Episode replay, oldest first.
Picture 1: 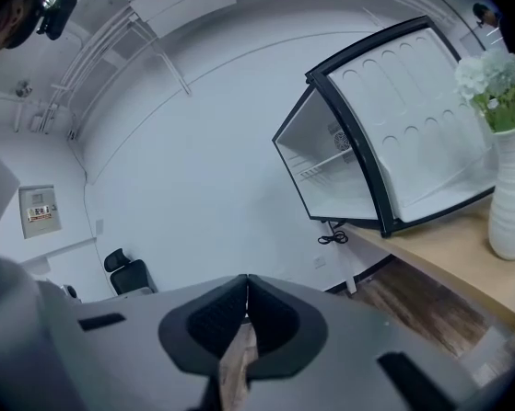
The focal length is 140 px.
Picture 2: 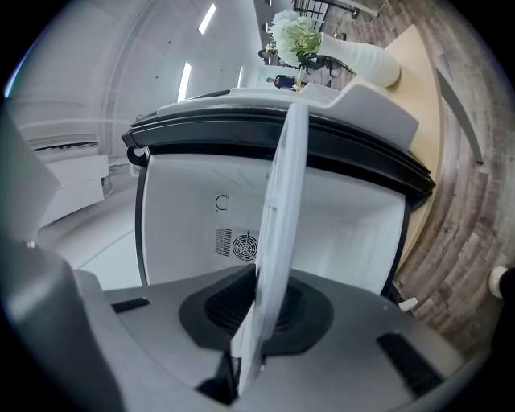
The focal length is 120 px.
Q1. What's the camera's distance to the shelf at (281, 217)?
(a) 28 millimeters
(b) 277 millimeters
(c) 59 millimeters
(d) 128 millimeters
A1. c

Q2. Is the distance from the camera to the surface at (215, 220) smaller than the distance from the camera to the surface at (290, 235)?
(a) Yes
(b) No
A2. b

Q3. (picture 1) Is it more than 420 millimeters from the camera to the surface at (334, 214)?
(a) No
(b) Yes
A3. b

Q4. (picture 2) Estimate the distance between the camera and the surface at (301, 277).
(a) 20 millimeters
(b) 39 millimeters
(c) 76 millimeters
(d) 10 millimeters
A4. c

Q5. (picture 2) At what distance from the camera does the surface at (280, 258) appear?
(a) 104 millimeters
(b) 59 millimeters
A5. b

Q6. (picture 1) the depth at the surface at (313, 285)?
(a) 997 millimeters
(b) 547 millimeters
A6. a

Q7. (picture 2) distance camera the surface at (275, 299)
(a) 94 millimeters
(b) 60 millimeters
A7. b

